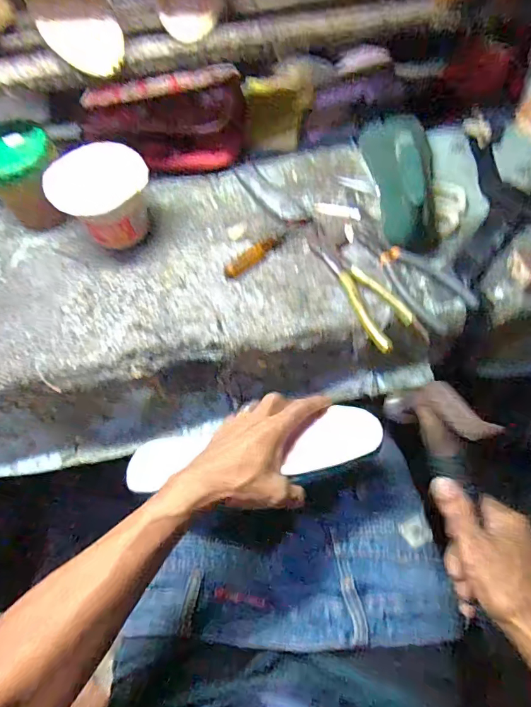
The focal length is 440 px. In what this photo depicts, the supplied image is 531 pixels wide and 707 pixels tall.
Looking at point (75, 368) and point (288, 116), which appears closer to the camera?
point (75, 368)

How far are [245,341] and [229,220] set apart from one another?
0.189 meters

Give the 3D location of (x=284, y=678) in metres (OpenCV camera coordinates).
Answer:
(0.020, 0.335, 0.452)

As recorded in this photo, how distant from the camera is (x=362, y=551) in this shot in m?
0.487

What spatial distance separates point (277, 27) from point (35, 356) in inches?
17.99

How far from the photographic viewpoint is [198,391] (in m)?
0.547

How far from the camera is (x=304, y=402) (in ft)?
1.529

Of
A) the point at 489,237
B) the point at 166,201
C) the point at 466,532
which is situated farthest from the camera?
the point at 166,201

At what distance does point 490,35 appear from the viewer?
2.031 ft

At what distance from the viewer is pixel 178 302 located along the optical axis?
1.732ft

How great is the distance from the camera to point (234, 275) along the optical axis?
1.755ft

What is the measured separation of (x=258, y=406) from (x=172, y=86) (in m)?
0.504

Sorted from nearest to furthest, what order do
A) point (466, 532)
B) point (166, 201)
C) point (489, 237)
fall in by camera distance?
point (466, 532) < point (489, 237) < point (166, 201)

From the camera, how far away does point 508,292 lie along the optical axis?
20.06 inches

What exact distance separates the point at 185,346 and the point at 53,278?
202 millimetres

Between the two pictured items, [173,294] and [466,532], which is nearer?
[466,532]

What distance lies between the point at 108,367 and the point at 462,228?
463mm

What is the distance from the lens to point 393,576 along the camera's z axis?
0.469 metres

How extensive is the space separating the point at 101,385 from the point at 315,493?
284 mm

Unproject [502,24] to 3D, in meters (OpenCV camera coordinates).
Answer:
(0.328, -0.454, 0.608)

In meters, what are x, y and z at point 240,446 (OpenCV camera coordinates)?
(-0.024, 0.089, 0.422)

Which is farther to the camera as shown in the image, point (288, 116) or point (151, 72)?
point (288, 116)

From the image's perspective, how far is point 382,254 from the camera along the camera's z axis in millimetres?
528
